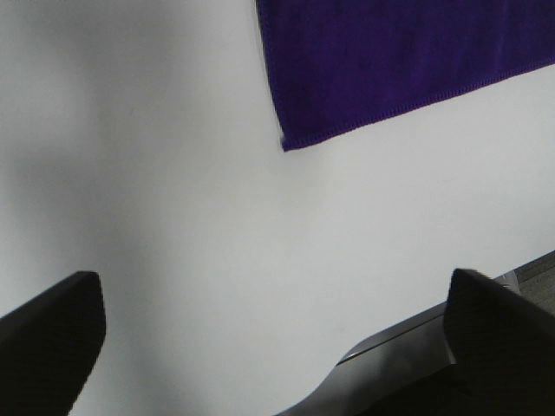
### Depth to the surface at 342,308, please.
(A) 3.7 cm
(B) 13.9 cm
(C) 26.9 cm
(D) 7.1 cm
C

### If I'm looking through this camera, how far away is the surface at 48,350?
(A) 15.1 cm
(B) 9.3 cm
B

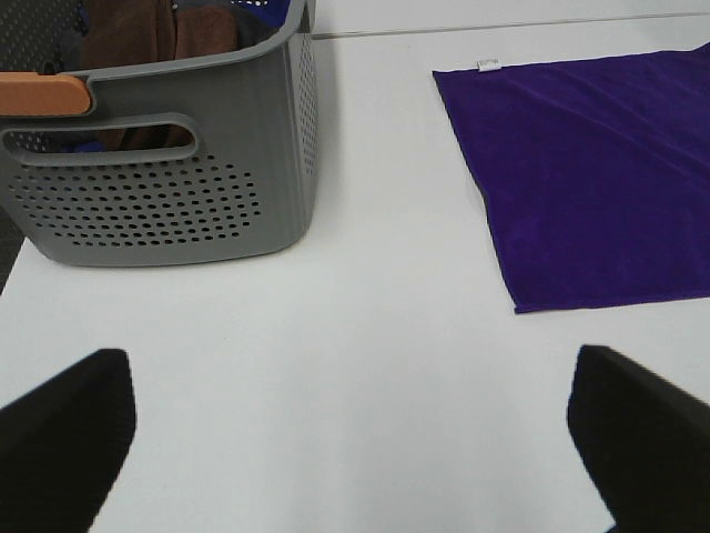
### Depth to the surface at 61,127, please.
(A) 8.3 cm
(B) 4.1 cm
(C) 33.2 cm
(D) 16.6 cm
C

### If I'm looking through this camera, how far away is the surface at 335,290?
(A) 43.3 cm
(B) 88.0 cm
(C) 178.6 cm
A

